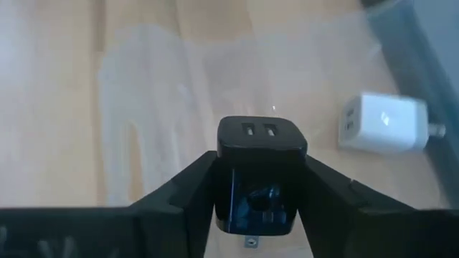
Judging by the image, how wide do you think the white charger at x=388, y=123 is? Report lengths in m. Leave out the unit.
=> 0.039
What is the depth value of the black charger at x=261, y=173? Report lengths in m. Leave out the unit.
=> 0.084
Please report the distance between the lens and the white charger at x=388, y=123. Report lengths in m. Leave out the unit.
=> 0.138
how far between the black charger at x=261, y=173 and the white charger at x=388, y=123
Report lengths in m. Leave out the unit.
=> 0.101
